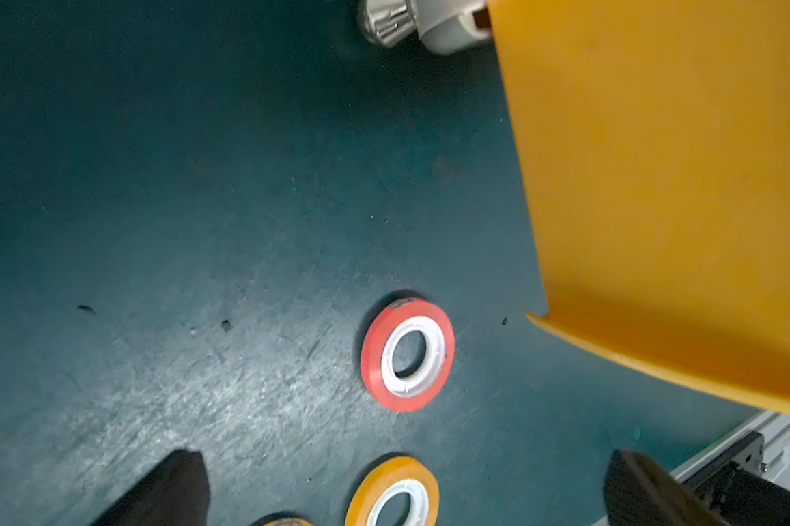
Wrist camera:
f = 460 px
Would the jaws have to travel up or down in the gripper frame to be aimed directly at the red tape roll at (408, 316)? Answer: down
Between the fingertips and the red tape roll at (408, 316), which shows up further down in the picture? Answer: the fingertips
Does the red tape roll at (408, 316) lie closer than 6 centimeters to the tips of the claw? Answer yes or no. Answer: no
